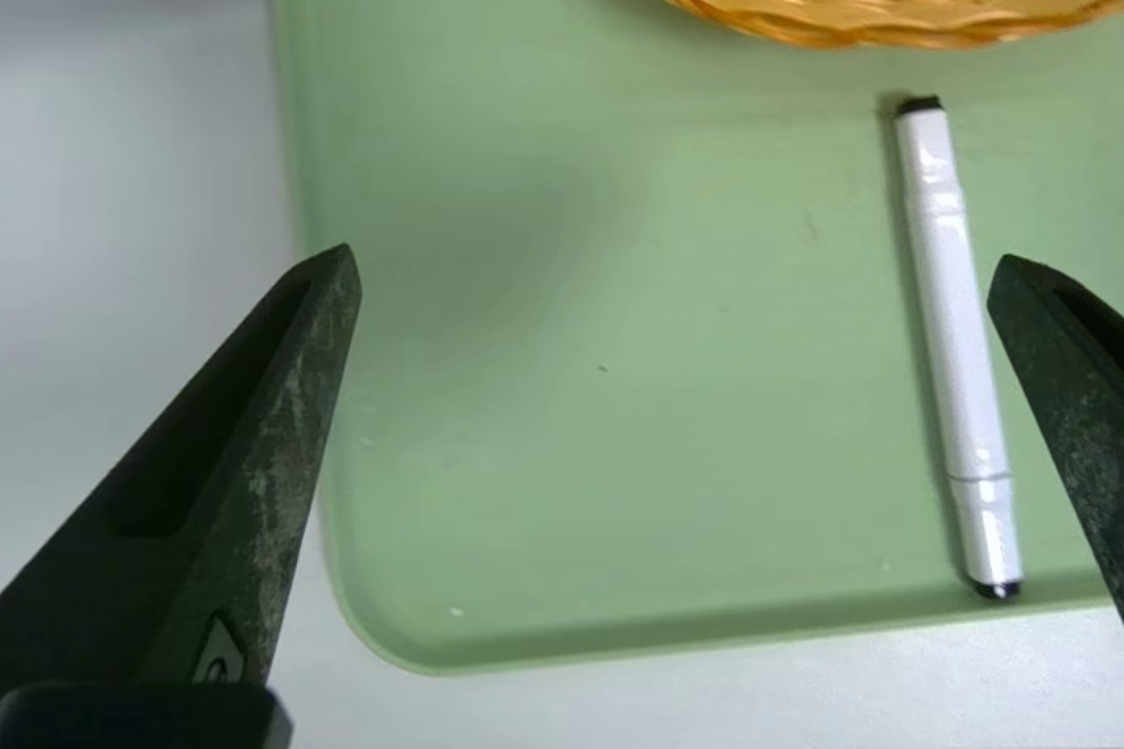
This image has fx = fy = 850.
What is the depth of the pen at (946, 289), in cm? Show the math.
Physical size ≈ 15.2 cm
Edges: (914, 99), (999, 597)
Apparent size = √((999 - 914)² + (597 - 99)²) = 505 px
Depth = focal length · physical size / apparent size = 850 · 15.2 / 505 = 25.6 cm
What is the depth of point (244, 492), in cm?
8.2
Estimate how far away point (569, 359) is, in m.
0.270
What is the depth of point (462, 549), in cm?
26.8
